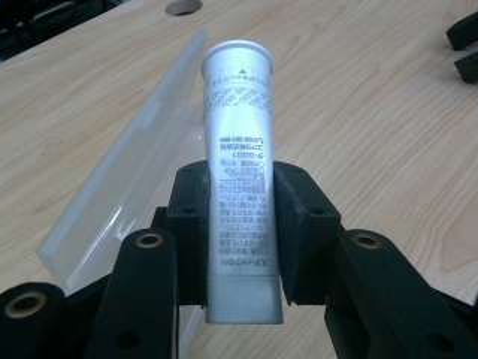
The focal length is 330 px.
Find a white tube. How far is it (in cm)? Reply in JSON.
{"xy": [242, 275], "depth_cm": 8.8}
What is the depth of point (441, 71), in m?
0.29
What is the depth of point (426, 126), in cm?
25.1
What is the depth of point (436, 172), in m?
0.22
